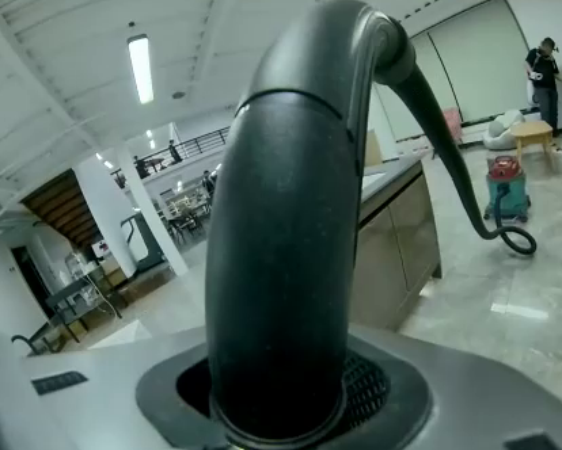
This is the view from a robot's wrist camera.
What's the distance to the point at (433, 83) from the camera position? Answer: 123.8 in
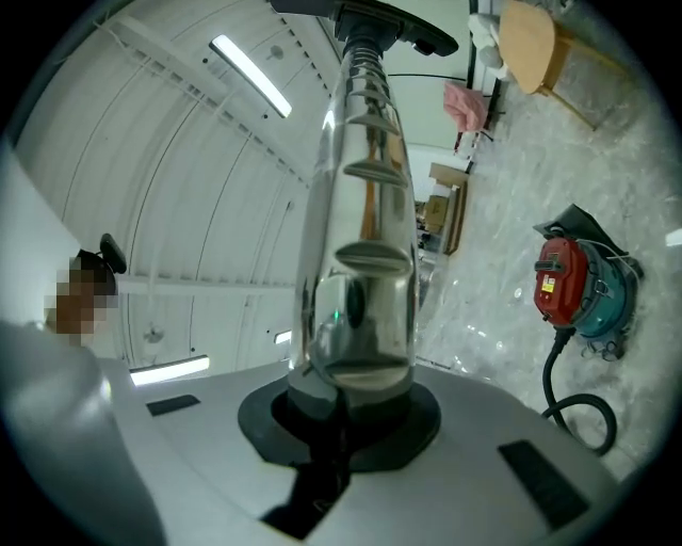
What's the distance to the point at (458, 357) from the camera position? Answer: 60.9 in
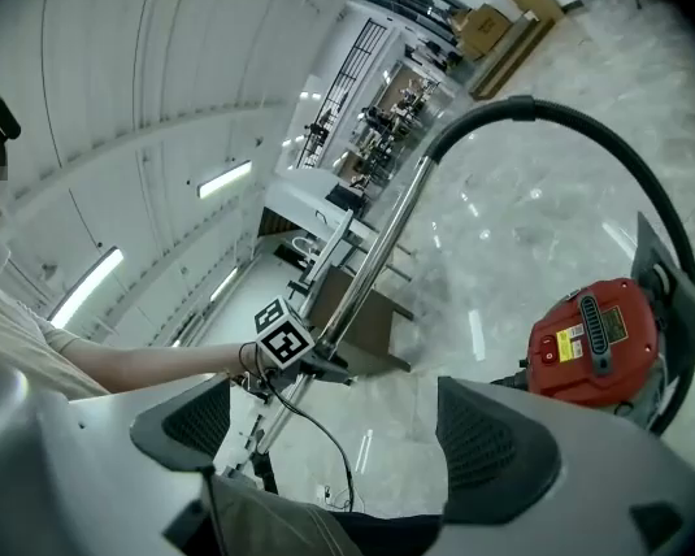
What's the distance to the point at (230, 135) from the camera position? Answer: 88.7 in
